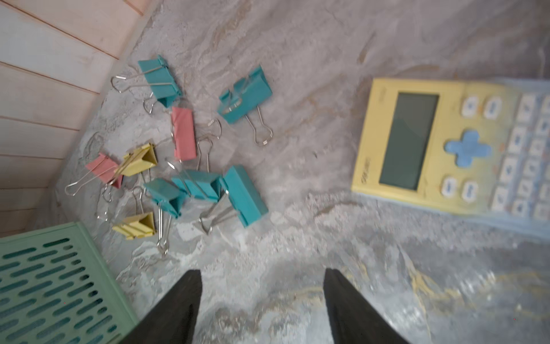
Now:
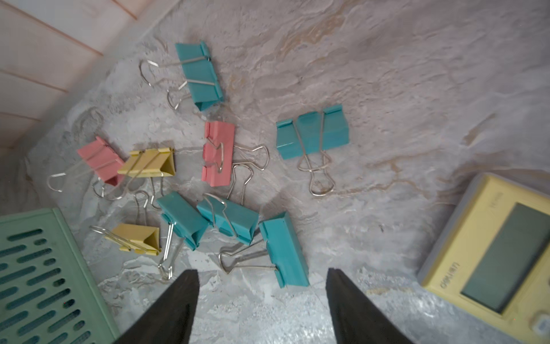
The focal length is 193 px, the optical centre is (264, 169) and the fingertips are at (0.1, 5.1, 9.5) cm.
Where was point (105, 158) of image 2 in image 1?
[106, 166]
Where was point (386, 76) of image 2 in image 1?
[289, 34]
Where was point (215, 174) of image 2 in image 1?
[182, 151]
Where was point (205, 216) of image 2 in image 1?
[181, 188]
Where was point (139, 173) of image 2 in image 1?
[129, 168]
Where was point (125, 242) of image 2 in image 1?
[127, 227]
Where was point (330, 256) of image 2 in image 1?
[282, 192]
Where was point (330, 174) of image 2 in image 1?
[267, 124]
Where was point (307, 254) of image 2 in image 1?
[264, 197]
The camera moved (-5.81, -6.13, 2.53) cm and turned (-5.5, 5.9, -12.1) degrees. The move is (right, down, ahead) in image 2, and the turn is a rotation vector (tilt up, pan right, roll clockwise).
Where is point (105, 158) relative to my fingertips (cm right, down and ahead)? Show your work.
Match in image 1: (106, 166)
Lens distortion: small
Without the rotation = (106, 166) rotated by (5.5, -5.9, 12.1) degrees = (74, 107)
Disparity in y = 107 - 158 = -51 px
Pixels from centre = 107 - 169 = -62 px
Depth = (focal length * move down - pixels from centre * move ahead) / disparity = (193 * (-6.13) - (-62) * 2.53) / (-51) = (-1183.09 - (-156.86)) / (-51) = -1026.23 / (-51) = 20.1 cm
Right of the camera = (x - centre x) * depth / focal length = (105 - 264) * 20.1 / 193 = -16.6 cm
Down from the camera = (y - centre y) * depth / focal length = (158 - 169) * 20.1 / 193 = -1.1 cm
From the fingertips = (right, down, depth) - fingertips = (-16.6, -1.1, 20.1) - (0.1, 5.1, 9.5) = (-16.7, -6.2, 10.6) cm
If I closed now, would that point be between the fingertips? no
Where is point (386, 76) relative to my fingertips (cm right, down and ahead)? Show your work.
Match in image 1: (289, 34)
Lens distortion: small
Without the rotation = (289, 34) rotated by (5.5, -5.9, 12.1) degrees = (301, 14)
Disparity in x = 301 - 386 = -85 px
Pixels from centre = 301 - 264 = 37 px
Depth = (focal length * move right - pixels from centre * move ahead) / disparity = (193 * (-5.81) - 37 * 2.53) / (-85) = (-1121.33 - 93.61) / (-85) = -1214.94 / (-85) = 14.3 cm
Right of the camera: about 9.2 cm
Down from the camera: about -6.4 cm
From the fingertips = (right, down, depth) - fingertips = (9.2, -6.4, 14.3) - (0.1, 5.1, 9.5) = (9.1, -11.5, 4.8) cm
If I closed now, would that point be between the fingertips? no
